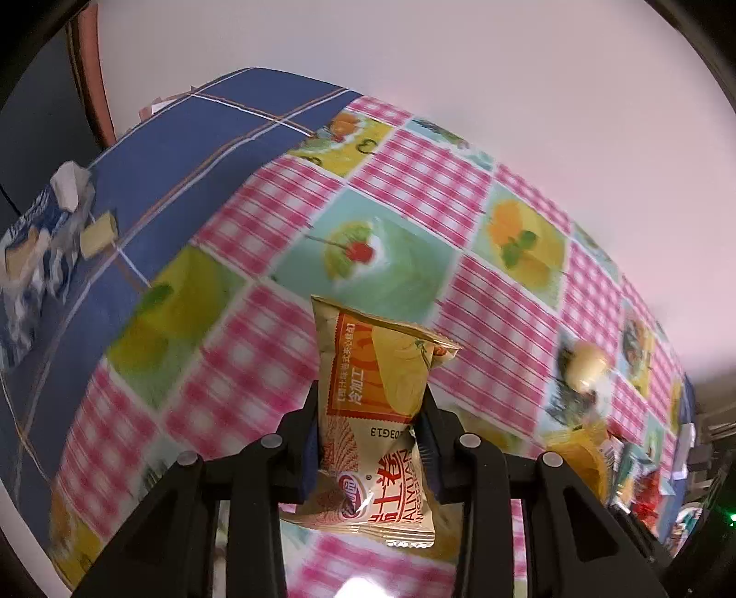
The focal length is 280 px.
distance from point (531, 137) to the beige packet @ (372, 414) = 359 millimetres
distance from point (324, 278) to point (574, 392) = 255 millimetres
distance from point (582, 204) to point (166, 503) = 452 millimetres
